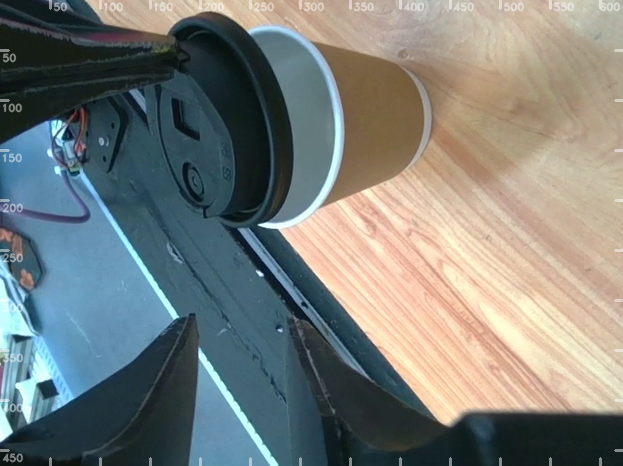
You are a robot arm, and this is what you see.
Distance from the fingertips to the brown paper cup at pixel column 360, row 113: 12 cm.
